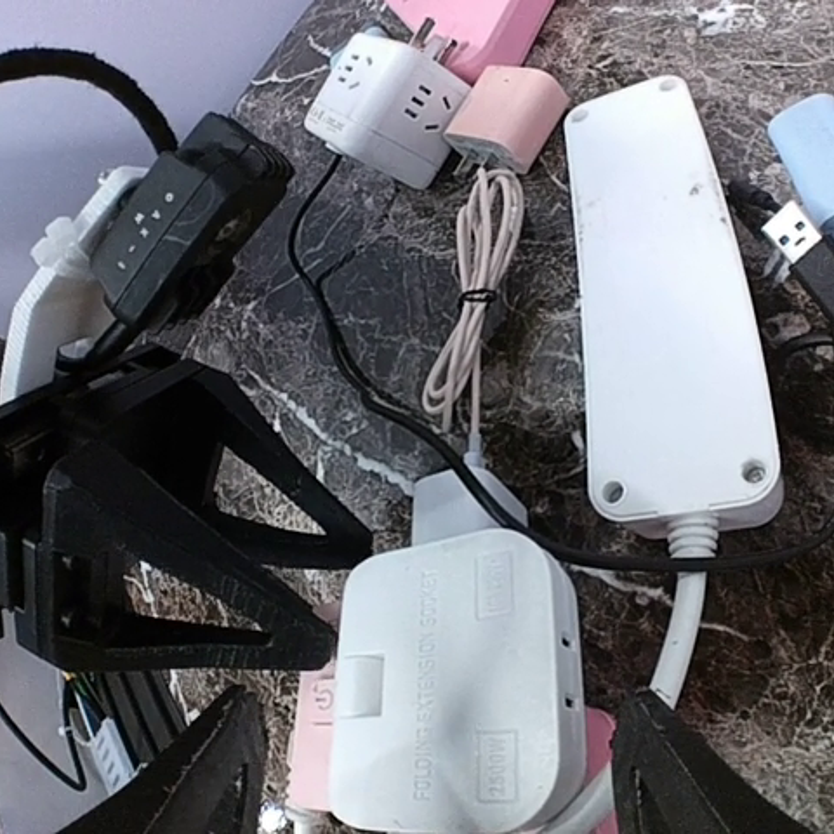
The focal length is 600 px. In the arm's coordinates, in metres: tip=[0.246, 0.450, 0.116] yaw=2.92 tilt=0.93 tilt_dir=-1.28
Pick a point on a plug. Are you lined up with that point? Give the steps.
Plug: at (383, 108)
Spot straight below the gripper: (480, 710)
Offset right in the image ≈ -0.062 m
Offset up in the image ≈ 0.225 m
Image right, in the arm's axes = (cos(yaw), sin(yaw)) = (cos(2.92), sin(2.92)) = (-0.976, 0.220)
Image up, in the arm's axes = (-sin(yaw), cos(yaw)) = (-0.220, -0.976)
Move = offset right × image right + offset up × image up = -0.062 × (-0.976, 0.220) + 0.225 × (-0.220, -0.976) = (0.011, -0.233) m
Target = tip + move = (0.246, 0.450) + (0.011, -0.233) = (0.257, 0.217) m
Distance to move = √(0.011² + (-0.233)²) = 0.233 m
Lined up (within 0.02 m)? 0.233 ≥ 0.02, so no
